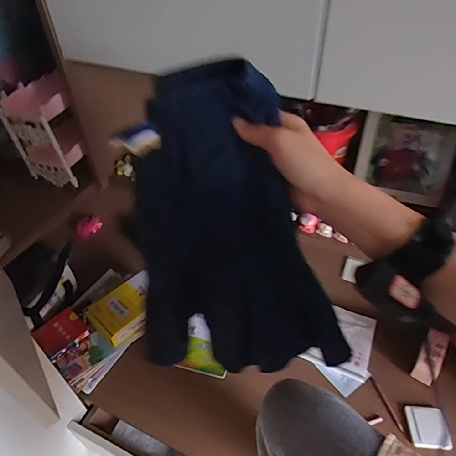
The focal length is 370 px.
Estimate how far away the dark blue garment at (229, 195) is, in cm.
37.4
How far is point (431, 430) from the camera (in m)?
0.854
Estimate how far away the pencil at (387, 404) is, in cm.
90.9
